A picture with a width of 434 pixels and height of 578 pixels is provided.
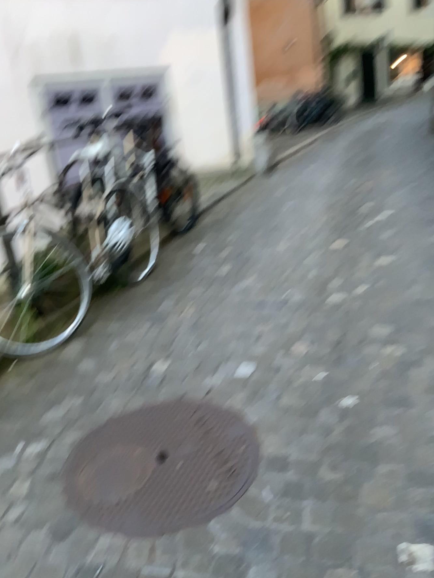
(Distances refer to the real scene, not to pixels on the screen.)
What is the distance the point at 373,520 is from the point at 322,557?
21 centimetres

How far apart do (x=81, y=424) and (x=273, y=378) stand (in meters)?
0.87

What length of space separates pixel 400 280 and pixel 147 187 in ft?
6.71

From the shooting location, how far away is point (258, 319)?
9.93 feet

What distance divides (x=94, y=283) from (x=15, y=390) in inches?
41.2

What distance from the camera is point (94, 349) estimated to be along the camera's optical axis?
2.94 metres

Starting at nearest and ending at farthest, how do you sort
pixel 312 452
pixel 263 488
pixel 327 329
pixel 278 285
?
pixel 263 488, pixel 312 452, pixel 327 329, pixel 278 285

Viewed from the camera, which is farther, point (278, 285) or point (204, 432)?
point (278, 285)

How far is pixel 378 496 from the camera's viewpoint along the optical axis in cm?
168

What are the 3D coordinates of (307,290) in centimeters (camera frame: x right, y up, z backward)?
(58, -1, -333)

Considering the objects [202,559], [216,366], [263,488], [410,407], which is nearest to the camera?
[202,559]

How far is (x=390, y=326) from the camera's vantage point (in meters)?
2.75

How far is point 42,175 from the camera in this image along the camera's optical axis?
9.35ft

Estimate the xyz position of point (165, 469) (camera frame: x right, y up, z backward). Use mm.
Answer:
(-190, -661, -1937)

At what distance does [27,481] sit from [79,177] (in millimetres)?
2321

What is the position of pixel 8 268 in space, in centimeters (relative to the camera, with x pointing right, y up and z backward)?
(-114, 11, -285)

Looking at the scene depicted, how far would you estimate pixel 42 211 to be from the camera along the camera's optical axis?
3.08 meters

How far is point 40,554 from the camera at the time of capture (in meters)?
1.62

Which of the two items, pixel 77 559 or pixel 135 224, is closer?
pixel 77 559

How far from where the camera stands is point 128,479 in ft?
6.25

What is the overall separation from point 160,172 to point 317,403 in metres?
3.02

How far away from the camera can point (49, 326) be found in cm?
317

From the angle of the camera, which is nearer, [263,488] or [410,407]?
[263,488]
